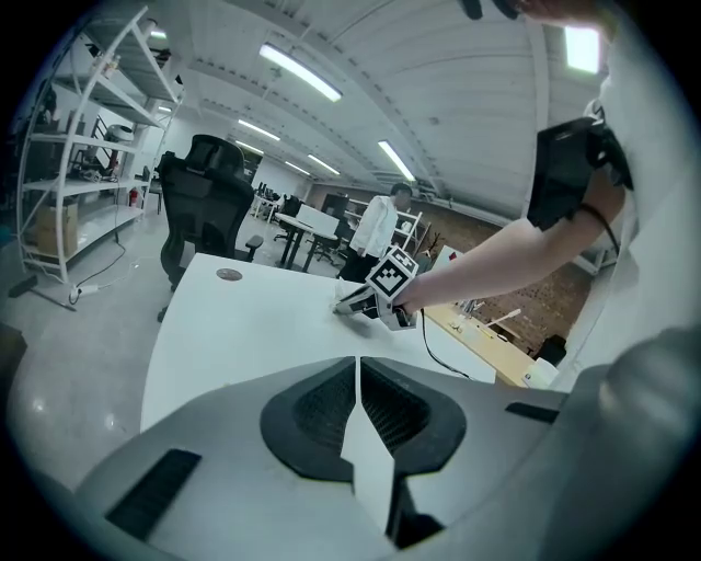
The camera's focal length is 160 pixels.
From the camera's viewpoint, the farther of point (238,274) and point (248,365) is point (238,274).
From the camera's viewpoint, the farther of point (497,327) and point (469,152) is point (497,327).
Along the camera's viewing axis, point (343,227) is 12.3ft out.
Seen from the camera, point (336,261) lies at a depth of 13.5ft.
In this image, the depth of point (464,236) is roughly 10.8ft.
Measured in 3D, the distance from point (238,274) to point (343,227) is 11.8ft.
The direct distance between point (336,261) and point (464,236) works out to 10.2ft.
